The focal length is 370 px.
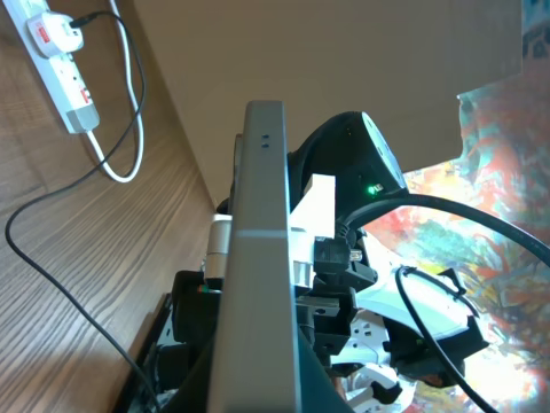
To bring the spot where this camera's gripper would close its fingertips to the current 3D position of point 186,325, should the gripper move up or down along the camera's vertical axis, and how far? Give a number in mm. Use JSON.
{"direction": "down", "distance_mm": 28}

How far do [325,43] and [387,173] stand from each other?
69.3cm

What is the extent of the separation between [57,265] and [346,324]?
38.0 centimetres

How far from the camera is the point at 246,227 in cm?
8.0

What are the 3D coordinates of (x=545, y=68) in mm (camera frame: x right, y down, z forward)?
(1626, -829, 2266)

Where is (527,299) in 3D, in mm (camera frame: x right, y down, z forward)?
(2056, 761, 3066)

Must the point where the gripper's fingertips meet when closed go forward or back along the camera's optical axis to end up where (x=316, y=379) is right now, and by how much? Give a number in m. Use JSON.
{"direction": "back", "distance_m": 0.026}

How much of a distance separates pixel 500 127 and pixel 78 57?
8.476ft

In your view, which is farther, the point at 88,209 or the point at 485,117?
the point at 485,117

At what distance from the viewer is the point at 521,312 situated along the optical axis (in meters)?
3.12

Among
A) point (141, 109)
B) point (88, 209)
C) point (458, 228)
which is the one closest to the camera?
point (88, 209)

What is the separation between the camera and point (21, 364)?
36.1 centimetres

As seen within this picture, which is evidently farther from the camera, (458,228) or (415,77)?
(458,228)

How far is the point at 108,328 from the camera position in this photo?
0.50 meters

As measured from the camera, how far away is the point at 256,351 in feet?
0.20

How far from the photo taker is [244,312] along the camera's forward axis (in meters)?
0.07

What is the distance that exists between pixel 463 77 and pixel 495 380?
360.0 centimetres

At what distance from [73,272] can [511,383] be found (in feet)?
13.63

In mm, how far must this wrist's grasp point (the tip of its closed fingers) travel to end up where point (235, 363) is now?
37

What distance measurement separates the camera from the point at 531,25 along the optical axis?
218.3cm

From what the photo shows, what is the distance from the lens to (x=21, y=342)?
0.37 m

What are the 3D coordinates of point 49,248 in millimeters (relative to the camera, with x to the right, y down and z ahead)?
(-267, 50, 429)

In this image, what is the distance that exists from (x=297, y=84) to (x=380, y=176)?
27.49 inches

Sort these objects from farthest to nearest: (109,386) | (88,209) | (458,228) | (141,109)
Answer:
(458,228) > (141,109) > (88,209) > (109,386)

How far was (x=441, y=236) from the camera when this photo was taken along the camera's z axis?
290.7 centimetres

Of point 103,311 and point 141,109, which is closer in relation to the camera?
point 103,311

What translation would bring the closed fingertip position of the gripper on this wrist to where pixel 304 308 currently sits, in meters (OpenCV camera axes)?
(0.020, 0.020, 0.105)
